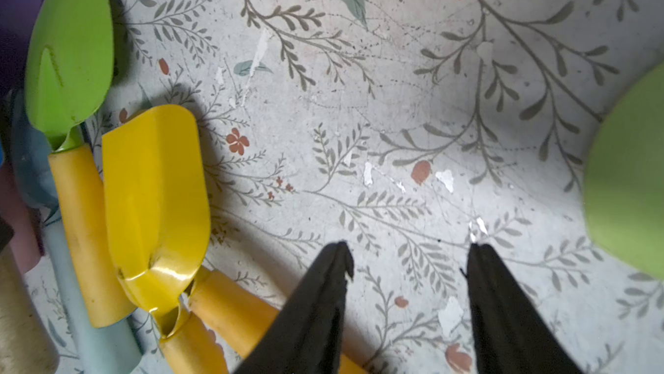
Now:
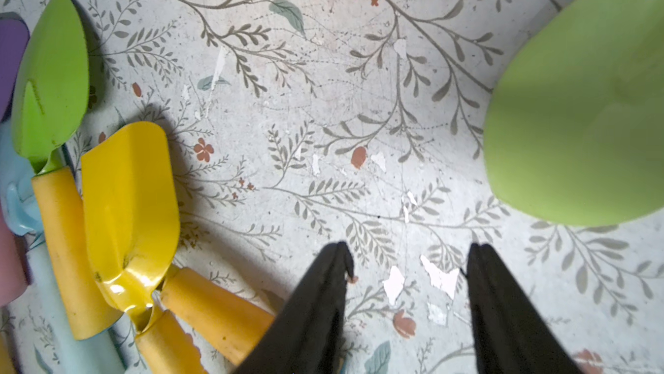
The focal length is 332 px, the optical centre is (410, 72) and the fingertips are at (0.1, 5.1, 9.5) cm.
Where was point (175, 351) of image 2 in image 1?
[201, 359]
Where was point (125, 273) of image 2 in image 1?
[150, 271]
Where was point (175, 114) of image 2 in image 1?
[207, 98]
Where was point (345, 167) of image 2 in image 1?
[403, 181]
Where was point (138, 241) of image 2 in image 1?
[165, 239]
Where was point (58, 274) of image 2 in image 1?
[76, 257]
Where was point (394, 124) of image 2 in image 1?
[468, 140]
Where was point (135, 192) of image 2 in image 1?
[163, 184]
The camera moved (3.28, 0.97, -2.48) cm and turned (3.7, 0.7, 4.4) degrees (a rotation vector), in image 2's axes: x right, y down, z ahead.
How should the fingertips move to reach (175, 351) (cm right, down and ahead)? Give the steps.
Match in image 1: (201, 359)
Lens distortion: small
Corrected for the turn = (201, 359) rotated by (-3.7, -0.7, -4.4) degrees = (207, 418)
Parallax in y = 418 - 351 = 67 px
Pixels from centre = 418 - 72 = 346 px
Depth = (focal length × move down - pixels from centre × move ahead) / parallax = (332 × 0.97 - 346 × (-2.48)) / 67 = (322.04 - (-858.08)) / 67 = 1180.12 / 67 = 17.6 cm
Right of the camera ≈ -12.5 cm
Down from the camera ≈ 13.8 cm
Offset = (right, down, depth) - fingertips = (-12.5, 13.8, 17.6) - (0.1, 5.1, 9.5) = (-12.6, 8.7, 8.1) cm
Between the fingers? no
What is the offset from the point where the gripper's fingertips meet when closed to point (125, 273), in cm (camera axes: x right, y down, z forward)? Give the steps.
Match in image 1: (150, 271)
Lens distortion: small
Corrected for the turn = (150, 271) rotated by (-3.7, -0.7, -4.4) degrees = (149, 325)
Parallax in y = 325 - 273 = 52 px
Pixels from centre = 325 - 72 = 253 px
Depth = (focal length × move down - pixels from centre × move ahead) / parallax = (332 × 0.97 - 253 × (-2.48)) / 52 = (322.04 - (-627.44)) / 52 = 949.48 / 52 = 18.3 cm
Right of the camera ≈ -15.7 cm
Down from the camera ≈ 10.4 cm
Offset = (right, down, depth) - fingertips = (-15.7, 10.4, 18.3) - (0.1, 5.1, 9.5) = (-15.8, 5.3, 8.8) cm
Between the fingers? no
